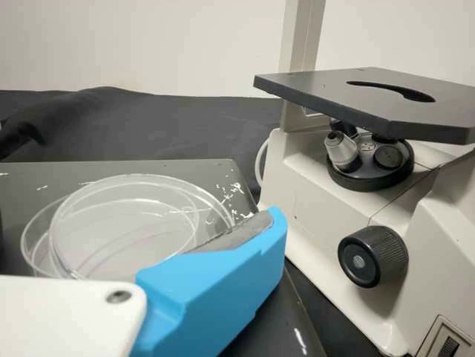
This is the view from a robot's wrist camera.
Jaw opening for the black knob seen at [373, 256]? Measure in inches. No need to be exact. Around 2 in across.
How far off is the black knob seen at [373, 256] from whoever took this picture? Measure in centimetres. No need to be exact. About 24 cm from the camera.
